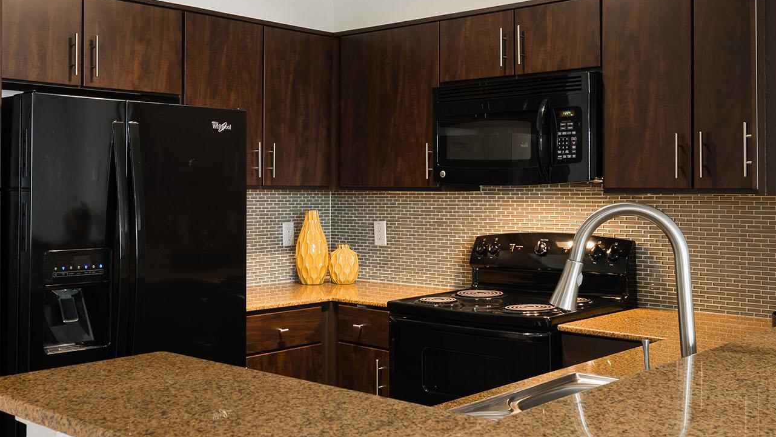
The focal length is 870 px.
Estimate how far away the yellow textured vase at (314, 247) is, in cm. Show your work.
Edge pixels: (311, 209), (311, 285)
Physical size ≈ 37.4 cm
Size in pixels = 285 - 209 = 76 px
Distance from the camera = focal length · physical size / size in pixels = 870 · 37.4 / 76 = 428.1 cm
